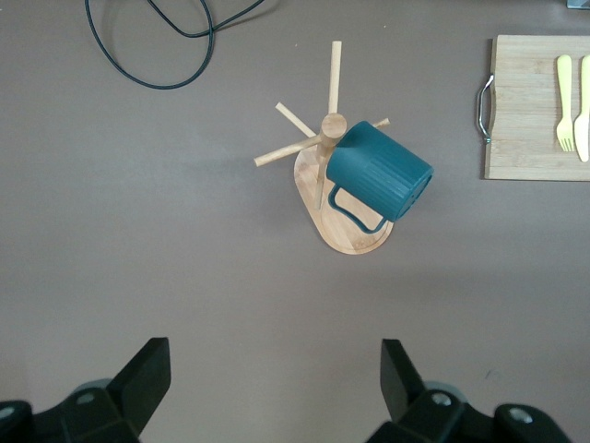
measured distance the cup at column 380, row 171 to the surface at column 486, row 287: 40 cm
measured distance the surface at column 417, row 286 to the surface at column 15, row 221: 74 cm
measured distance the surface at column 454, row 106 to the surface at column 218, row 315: 56 cm
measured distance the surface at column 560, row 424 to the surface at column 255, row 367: 58 cm
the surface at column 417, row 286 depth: 65 cm
